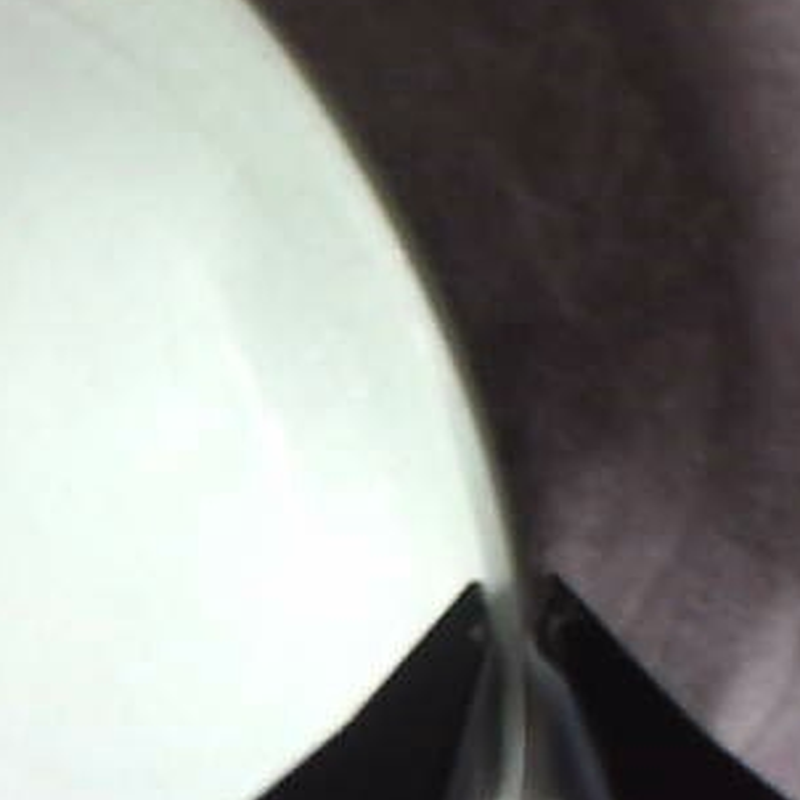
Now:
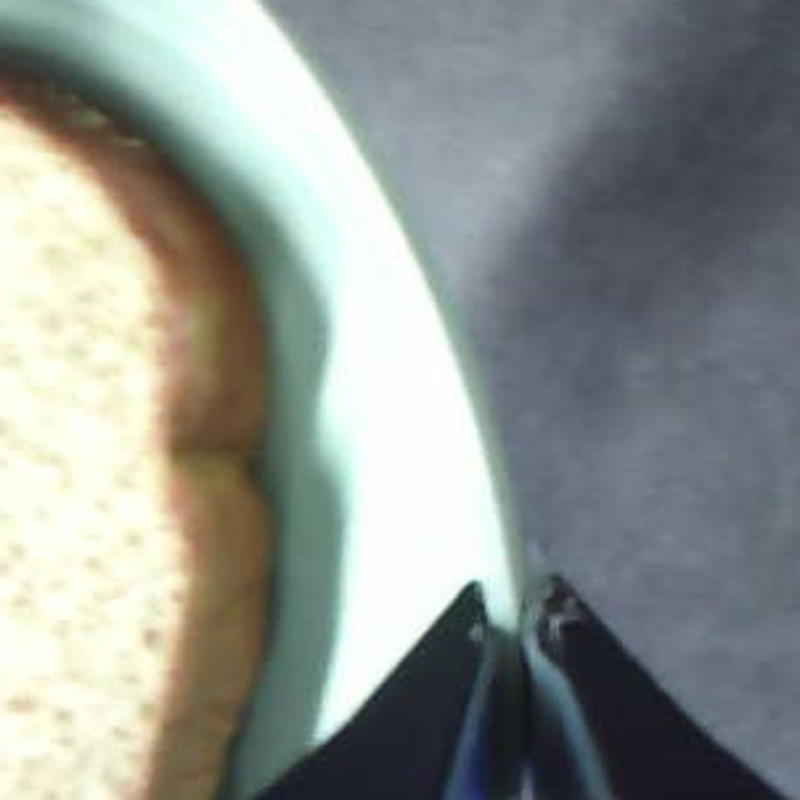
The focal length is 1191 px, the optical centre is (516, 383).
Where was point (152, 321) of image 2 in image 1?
out of view
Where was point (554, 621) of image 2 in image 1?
on the gripper
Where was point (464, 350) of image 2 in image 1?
moved
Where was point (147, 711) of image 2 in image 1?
out of view
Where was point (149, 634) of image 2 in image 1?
out of view
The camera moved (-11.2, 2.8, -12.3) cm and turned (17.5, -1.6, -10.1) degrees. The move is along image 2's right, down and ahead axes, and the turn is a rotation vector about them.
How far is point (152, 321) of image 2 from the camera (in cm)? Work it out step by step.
In image 1: out of view, so can't triangulate
Depth by eye ≈ 15.4 cm
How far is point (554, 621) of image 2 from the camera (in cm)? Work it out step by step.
In image 1: it moves with the camera, so can't triangulate
Depth by eye ≈ 11.7 cm
